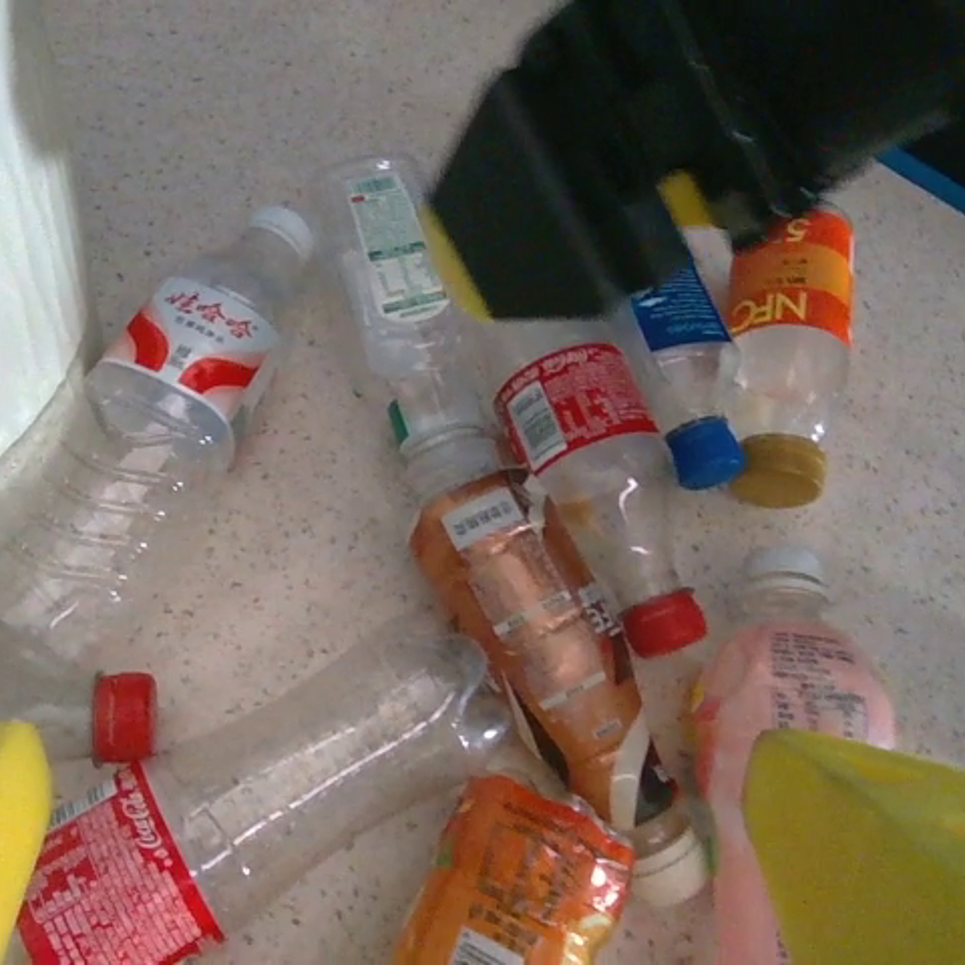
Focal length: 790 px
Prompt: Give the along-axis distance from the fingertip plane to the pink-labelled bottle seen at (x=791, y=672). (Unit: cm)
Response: 15.0 cm

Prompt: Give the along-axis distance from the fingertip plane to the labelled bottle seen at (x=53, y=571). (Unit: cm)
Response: 16.9 cm

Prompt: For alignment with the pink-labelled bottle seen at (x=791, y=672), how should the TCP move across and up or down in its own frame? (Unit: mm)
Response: 141 mm right and 113 mm down

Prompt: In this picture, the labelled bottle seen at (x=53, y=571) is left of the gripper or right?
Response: Left

